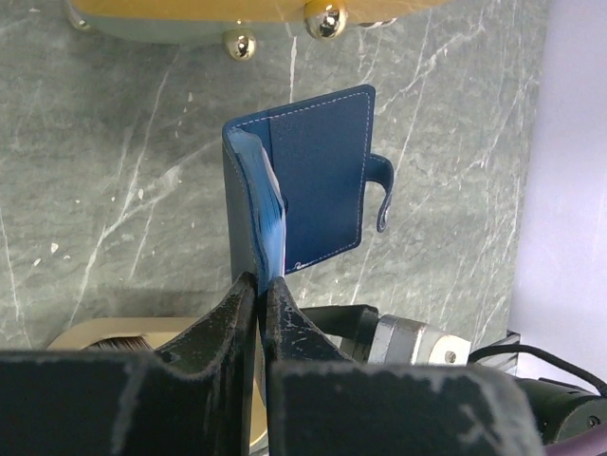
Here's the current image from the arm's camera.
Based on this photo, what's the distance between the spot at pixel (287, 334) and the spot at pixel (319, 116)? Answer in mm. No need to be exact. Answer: About 132 millimeters, straight-line.
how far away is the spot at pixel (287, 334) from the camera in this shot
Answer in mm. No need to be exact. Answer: Approximately 88 millimeters.
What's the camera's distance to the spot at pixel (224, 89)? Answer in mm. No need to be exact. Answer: The camera is 326 millimeters from the spot at pixel (224, 89).
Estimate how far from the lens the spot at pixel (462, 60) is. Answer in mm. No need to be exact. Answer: Depth: 574 millimeters.
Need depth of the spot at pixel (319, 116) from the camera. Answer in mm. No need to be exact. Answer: Roughly 195 millimeters from the viewpoint.
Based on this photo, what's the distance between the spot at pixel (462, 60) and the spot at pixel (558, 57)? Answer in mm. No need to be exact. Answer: approx 364 millimeters
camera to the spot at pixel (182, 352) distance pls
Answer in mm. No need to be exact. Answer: 75 millimeters or so.
